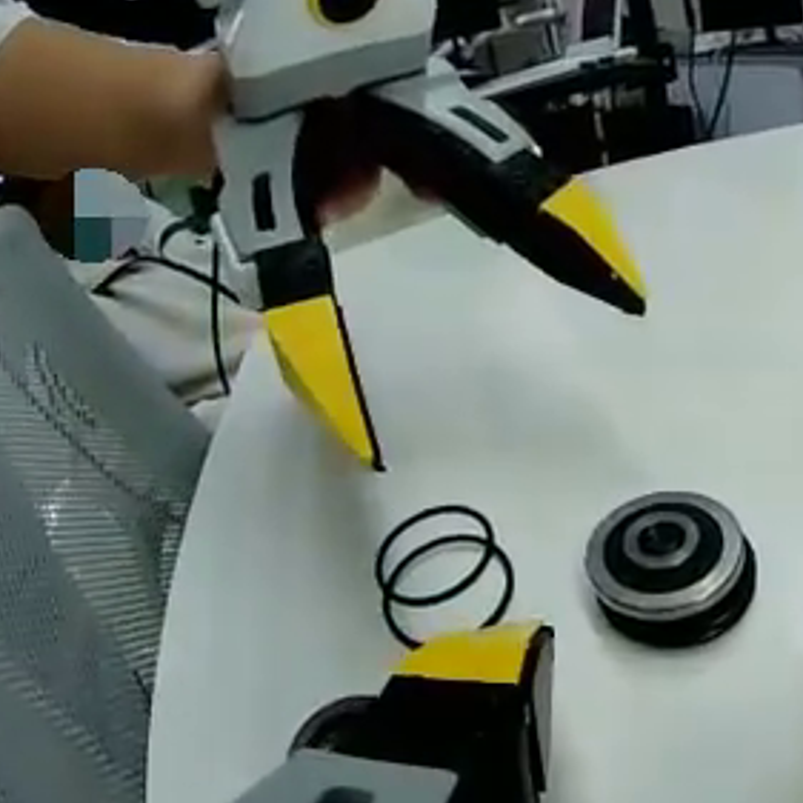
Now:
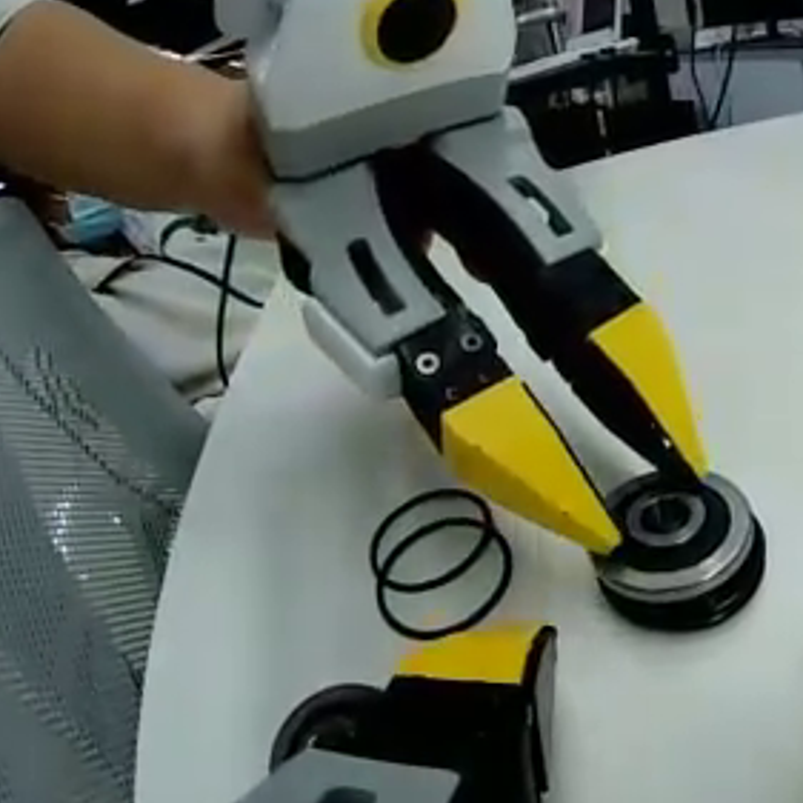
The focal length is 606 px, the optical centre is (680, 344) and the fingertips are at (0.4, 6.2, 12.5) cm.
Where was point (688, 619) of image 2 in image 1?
[682, 636]
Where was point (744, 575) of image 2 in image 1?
[736, 595]
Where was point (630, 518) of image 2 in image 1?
[627, 540]
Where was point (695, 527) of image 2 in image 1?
[690, 549]
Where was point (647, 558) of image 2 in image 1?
[643, 579]
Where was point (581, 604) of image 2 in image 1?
[580, 620]
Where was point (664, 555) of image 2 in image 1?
[659, 577]
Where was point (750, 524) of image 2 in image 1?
[741, 546]
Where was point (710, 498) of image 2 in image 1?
[703, 521]
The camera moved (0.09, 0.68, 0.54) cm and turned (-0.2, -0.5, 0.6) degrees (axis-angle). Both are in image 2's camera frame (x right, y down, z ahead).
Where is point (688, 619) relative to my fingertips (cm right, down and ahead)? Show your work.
Same point in image 1: (682, 636)
Lens distortion: too large to triangulate
Estimated depth ≈ 13.2 cm
Right of the camera ≈ 0.2 cm
Down from the camera ≈ 6.4 cm
From the fingertips = (right, down, depth) - fingertips = (0.2, 6.4, 13.2) - (0.4, 6.2, 12.5) = (-0.2, 0.2, 0.7) cm
Would closing now pinch that exact spot? maybe
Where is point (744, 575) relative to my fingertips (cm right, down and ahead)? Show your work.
Same point in image 1: (736, 595)
Lens distortion: too large to triangulate
Estimated depth ≈ 13.5 cm
Right of the camera ≈ 1.5 cm
Down from the camera ≈ 5.4 cm
From the fingertips = (right, down, depth) - fingertips = (1.5, 5.4, 13.5) - (0.4, 6.2, 12.5) = (1.1, -0.8, 1.0) cm
Would closing now pinch that exact spot? maybe
